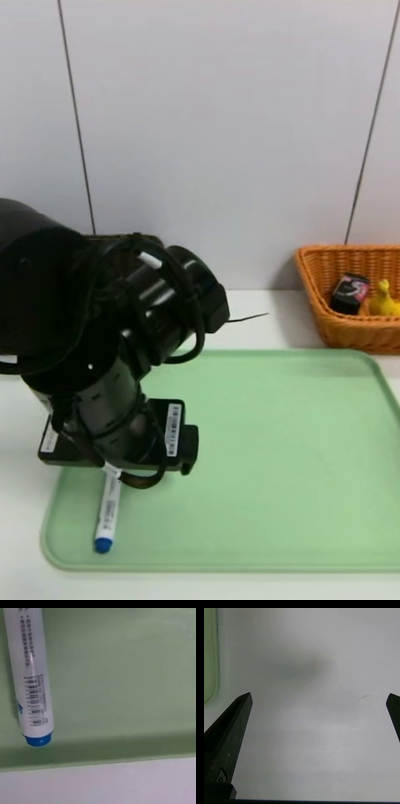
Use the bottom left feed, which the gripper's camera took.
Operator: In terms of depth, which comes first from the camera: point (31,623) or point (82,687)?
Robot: Point (31,623) is nearer the lens.
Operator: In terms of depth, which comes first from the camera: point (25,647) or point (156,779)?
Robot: Point (25,647) is nearer the lens.
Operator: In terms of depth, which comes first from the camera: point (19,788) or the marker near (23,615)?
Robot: The marker near (23,615) is nearer the lens.
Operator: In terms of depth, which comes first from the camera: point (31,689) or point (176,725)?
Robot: Point (31,689) is nearer the lens.
